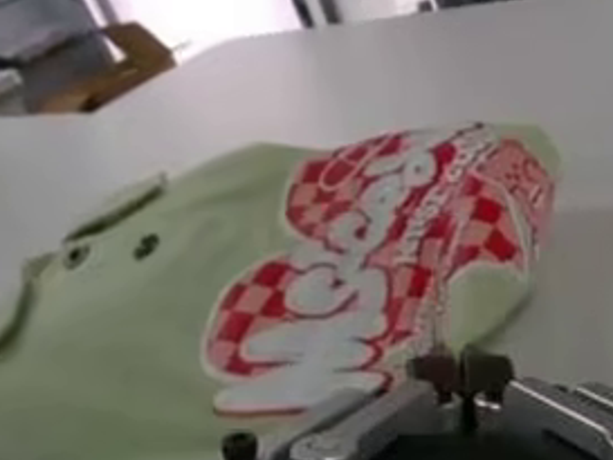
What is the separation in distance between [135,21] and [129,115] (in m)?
2.44

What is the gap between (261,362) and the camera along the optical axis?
30.1 centimetres

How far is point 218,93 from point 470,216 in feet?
1.52

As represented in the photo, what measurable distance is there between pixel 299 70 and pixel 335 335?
424 mm

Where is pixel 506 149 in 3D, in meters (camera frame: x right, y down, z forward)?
(0.087, -0.035, 0.313)

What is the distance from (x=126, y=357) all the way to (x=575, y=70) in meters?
0.31

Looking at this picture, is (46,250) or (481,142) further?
(46,250)

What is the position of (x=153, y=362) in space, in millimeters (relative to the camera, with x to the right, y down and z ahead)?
(-63, 56, 333)

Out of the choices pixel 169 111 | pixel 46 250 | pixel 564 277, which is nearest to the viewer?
pixel 564 277

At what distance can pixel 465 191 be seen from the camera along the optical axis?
30.2 centimetres

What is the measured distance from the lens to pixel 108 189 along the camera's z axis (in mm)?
602

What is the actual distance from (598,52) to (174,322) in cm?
30.6

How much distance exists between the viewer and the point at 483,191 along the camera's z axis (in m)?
0.30

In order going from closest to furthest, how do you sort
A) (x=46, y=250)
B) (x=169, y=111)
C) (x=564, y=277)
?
(x=564, y=277) → (x=46, y=250) → (x=169, y=111)

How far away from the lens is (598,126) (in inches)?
14.75

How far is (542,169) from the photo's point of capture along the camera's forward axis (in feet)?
1.01

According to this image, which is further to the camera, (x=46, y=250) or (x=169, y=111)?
(x=169, y=111)

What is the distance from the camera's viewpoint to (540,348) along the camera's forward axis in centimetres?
25.7

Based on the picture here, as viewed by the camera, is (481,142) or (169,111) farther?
(169,111)

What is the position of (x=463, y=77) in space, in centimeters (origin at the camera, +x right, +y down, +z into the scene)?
(11.0, -10.7, 50.9)

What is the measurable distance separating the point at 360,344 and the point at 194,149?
356 mm

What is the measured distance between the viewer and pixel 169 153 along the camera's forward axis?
0.62m

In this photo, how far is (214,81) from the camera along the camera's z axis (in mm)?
757
